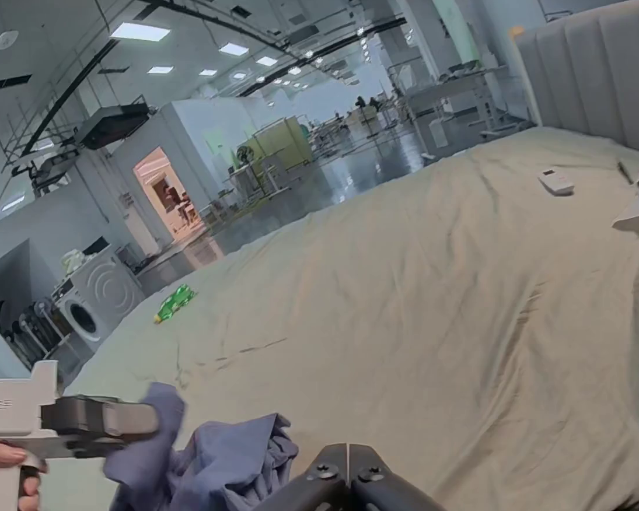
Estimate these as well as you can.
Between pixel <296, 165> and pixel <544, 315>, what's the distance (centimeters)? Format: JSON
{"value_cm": 729.3}
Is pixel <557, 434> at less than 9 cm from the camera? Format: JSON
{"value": false}
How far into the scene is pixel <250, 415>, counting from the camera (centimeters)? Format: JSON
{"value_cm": 41.0}
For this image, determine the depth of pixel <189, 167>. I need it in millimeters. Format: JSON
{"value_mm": 7116}
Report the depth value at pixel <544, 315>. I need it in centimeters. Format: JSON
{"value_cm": 31.7}
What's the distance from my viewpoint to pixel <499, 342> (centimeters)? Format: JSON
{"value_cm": 32.0}
